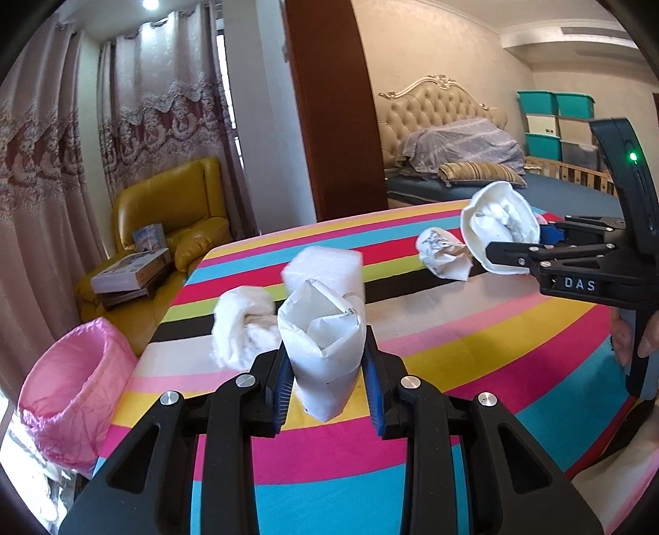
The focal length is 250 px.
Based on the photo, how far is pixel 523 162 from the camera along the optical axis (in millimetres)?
1686

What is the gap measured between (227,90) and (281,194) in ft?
2.776

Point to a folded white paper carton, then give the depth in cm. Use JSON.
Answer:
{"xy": [323, 345], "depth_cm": 9.2}

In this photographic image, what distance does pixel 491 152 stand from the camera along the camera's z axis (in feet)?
5.073

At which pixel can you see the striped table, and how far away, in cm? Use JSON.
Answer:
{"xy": [473, 350], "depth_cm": 18.1}

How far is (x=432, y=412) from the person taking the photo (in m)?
0.062

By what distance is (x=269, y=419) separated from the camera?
6.5 cm

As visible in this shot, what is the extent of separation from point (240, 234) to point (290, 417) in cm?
172.4

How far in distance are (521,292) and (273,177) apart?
1.534 m

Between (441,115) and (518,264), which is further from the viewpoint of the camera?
(441,115)

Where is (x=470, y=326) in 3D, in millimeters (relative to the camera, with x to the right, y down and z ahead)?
(128, 50, 206)

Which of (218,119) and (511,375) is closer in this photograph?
(511,375)

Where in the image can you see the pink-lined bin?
(68, 387)

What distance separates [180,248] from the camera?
92.3 cm

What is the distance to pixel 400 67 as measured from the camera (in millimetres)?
1650

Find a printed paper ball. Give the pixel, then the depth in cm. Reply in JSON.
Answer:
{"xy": [443, 255], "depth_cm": 24.7}

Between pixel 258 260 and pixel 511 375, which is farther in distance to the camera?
pixel 258 260

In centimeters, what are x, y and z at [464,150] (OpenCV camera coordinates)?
(97.9, -89.9, 153.4)

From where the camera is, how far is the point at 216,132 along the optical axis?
140.7 centimetres

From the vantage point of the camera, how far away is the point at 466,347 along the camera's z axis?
0.185m

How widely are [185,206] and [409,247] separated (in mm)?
1398
